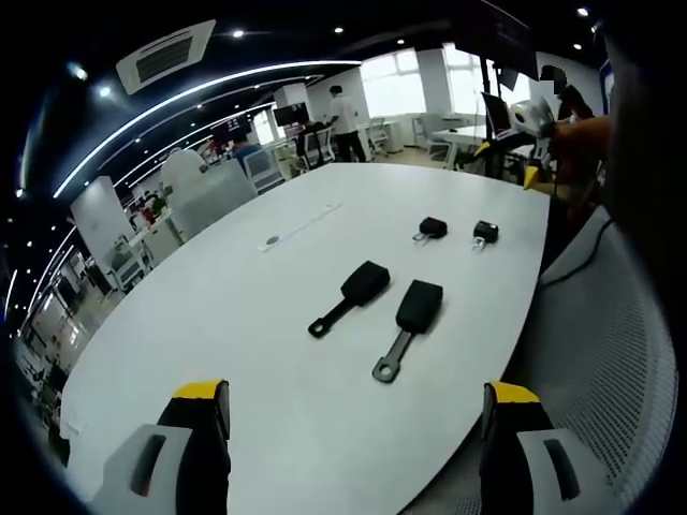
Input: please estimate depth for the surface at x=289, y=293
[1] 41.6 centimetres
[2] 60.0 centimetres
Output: 1
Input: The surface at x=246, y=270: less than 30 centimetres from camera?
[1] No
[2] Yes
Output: 1
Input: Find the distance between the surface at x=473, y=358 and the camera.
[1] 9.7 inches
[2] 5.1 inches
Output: 1
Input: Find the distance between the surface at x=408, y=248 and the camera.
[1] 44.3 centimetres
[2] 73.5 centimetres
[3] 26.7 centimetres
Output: 1
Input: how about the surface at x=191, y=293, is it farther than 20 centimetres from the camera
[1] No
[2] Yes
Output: 2
